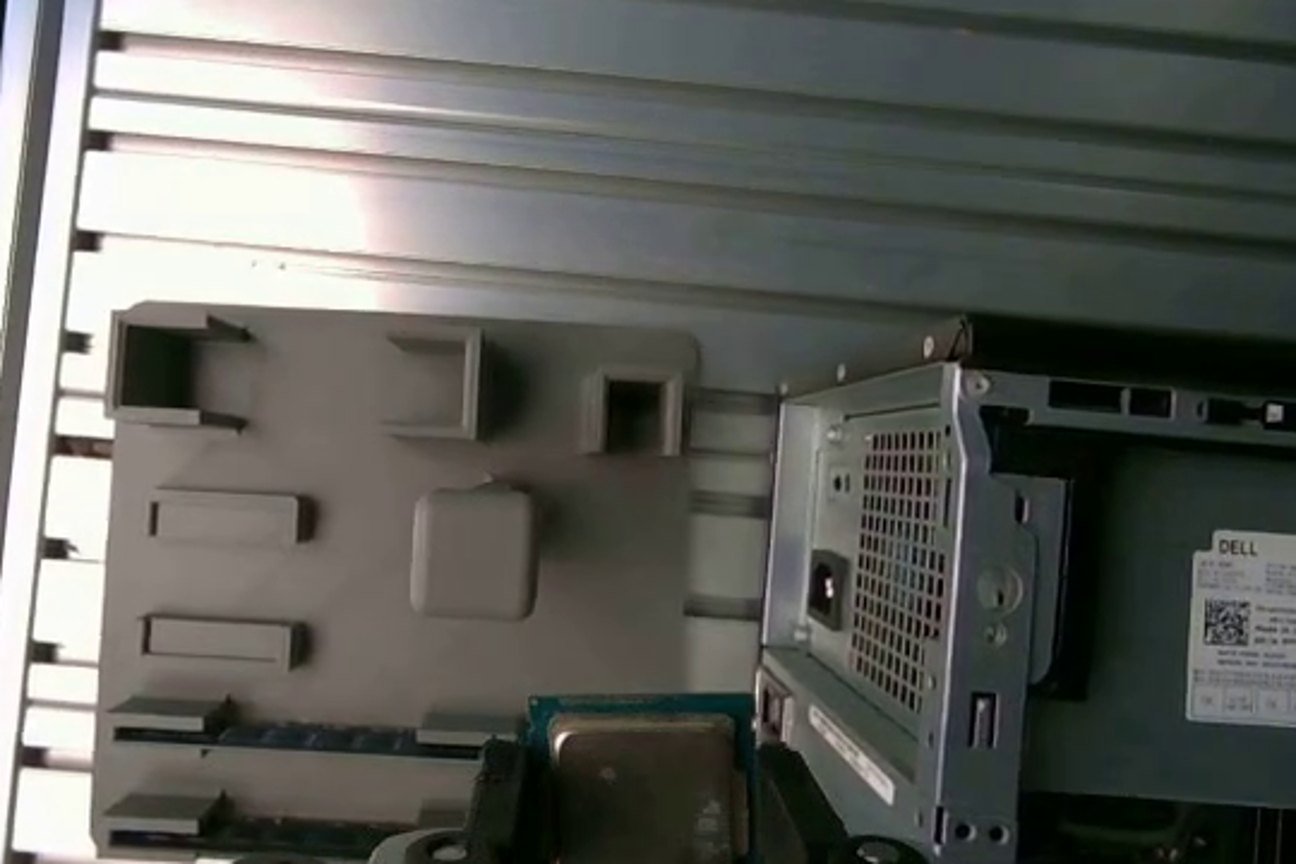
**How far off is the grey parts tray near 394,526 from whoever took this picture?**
The distance from the camera to the grey parts tray near 394,526 is 35.8 cm.

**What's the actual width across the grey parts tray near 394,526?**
The real-world width of the grey parts tray near 394,526 is close to 21.8 cm.

